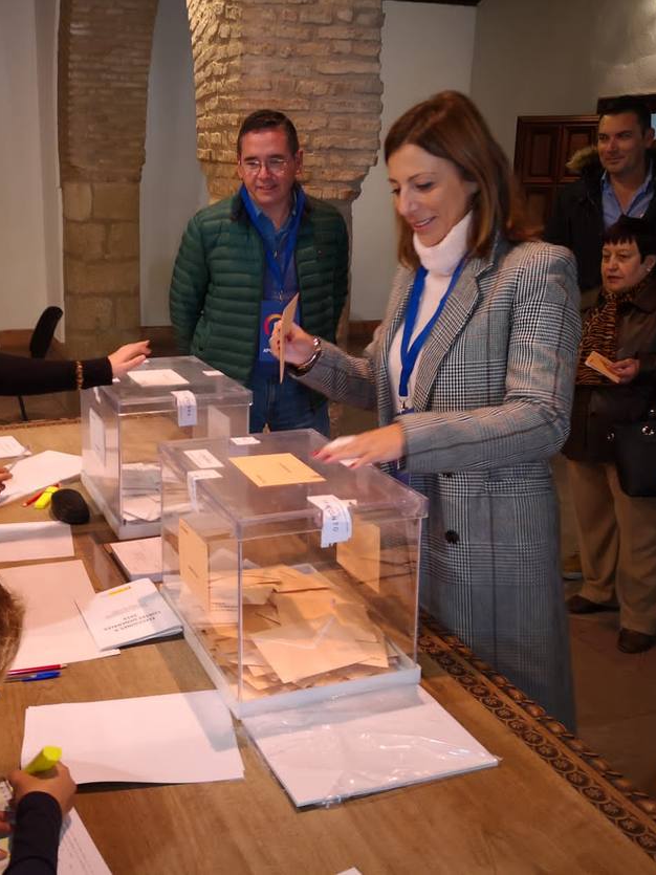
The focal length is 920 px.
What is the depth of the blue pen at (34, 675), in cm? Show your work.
Edges: (7, 678), (61, 673)
Real span parallel to the image plane ≈ 8.6 cm
Span in the image = √((61 − 7)² + (678 − 673)²) = 54 px
Depth = focal length × real span ÷ span in the image = 920 × 8.6 ÷ 54 = 146.5 cm
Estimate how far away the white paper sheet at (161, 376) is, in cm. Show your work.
Edges: (129, 378), (182, 376)
Real span parallel to the image plane ≈ 12.4 cm
Span in the image = √((182 − 129)² + (378 − 376)²) = 53 px
Depth = focal length × real span ÷ span in the image = 920 × 12.4 ÷ 53 = 215.2 cm
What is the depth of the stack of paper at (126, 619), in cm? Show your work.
Edges: (87, 629), (169, 605)
Real span parallel to the image plane ≈ 15.1 cm
Span in the image = √((169 − 87)² + (629 − 605)²) = 85 px
Depth = focal length × real span ÷ span in the image = 920 × 15.1 ÷ 85 = 163.4 cm
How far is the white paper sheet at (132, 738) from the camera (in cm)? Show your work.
Edges: (20, 752), (237, 737)
Real span parallel to the image plane ≈ 30.7 cm
Span in the image = √((237 − 20)² + (752 − 737)²) = 218 px
Depth = focal length × real span ÷ span in the image = 920 × 30.7 ÷ 218 = 129.6 cm
